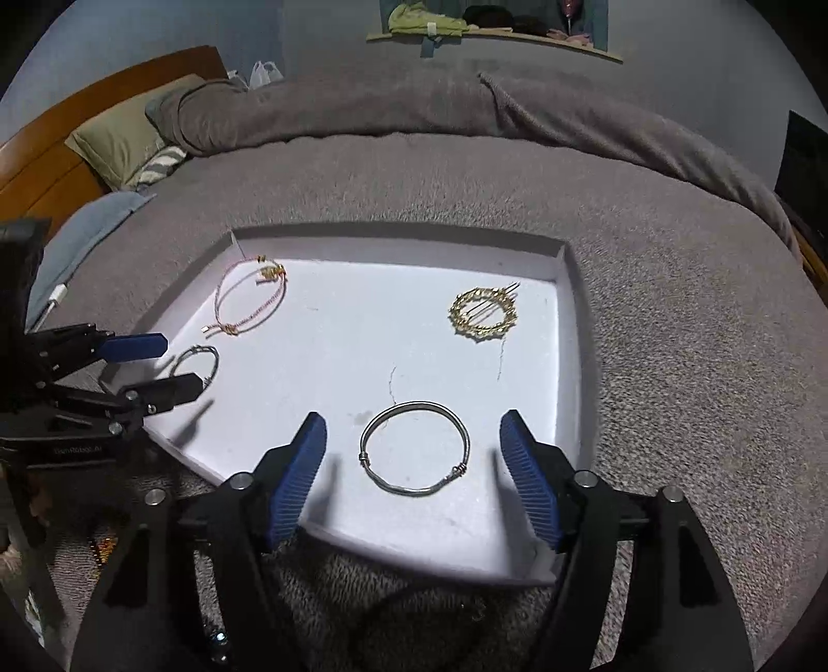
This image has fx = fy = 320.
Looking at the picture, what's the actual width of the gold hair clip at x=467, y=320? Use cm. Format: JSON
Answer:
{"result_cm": 4}
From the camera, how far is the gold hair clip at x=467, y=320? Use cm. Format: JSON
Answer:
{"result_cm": 19}
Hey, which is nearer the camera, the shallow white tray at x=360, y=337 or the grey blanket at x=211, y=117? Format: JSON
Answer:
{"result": "shallow white tray"}
